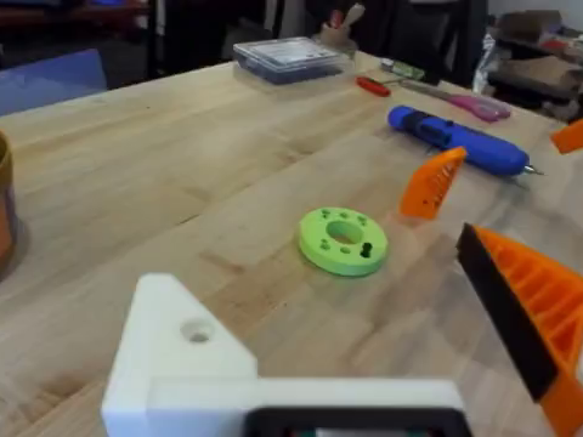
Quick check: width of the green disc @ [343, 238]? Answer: 0.09 metres
